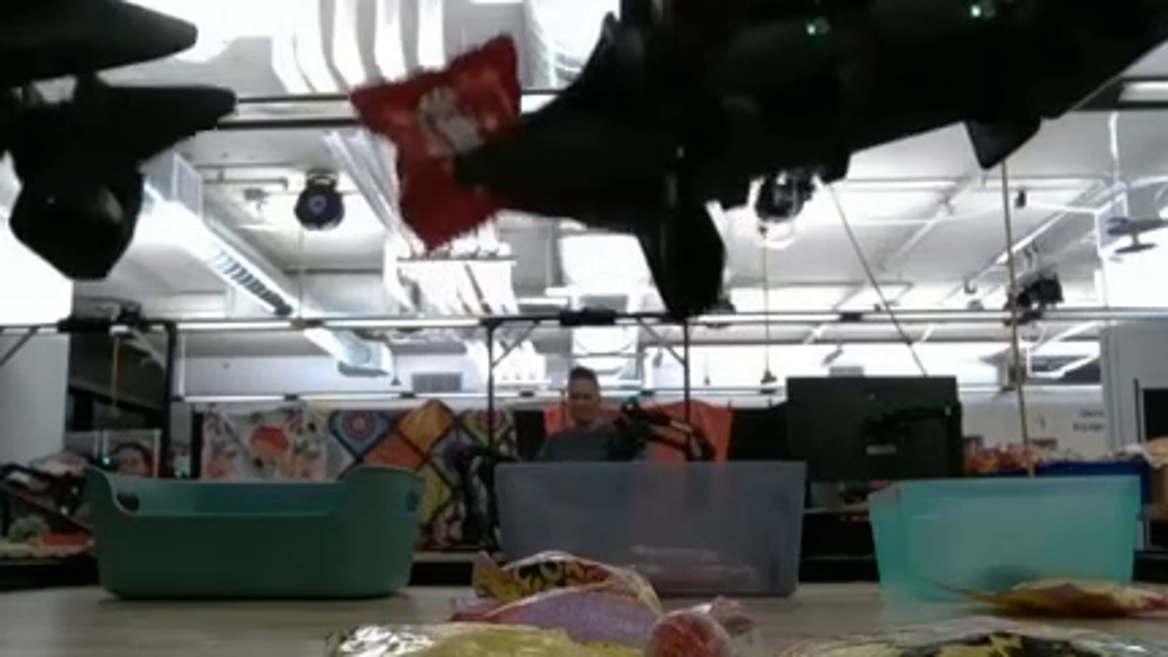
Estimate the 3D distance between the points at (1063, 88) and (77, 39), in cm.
37.5
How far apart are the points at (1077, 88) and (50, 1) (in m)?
0.394
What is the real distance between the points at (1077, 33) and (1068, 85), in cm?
3.2
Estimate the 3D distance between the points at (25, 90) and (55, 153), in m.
0.028
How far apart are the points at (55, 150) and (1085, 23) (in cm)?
39.2
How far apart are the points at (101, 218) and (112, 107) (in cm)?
7.1
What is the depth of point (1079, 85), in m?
0.361
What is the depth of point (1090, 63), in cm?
34.4
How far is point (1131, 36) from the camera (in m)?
0.326
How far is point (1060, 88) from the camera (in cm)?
36.2
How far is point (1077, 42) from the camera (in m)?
0.335
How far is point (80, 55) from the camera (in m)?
0.305
